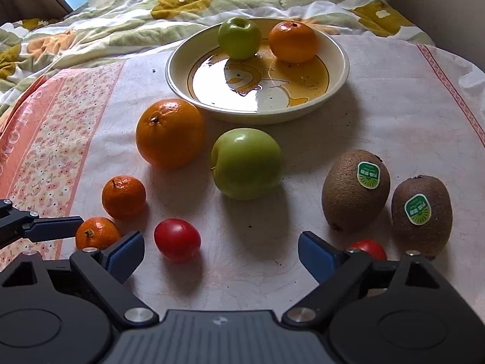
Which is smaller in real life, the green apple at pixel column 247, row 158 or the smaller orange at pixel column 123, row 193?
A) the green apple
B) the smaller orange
B) the smaller orange
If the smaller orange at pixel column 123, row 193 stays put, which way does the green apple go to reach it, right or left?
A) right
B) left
B) left
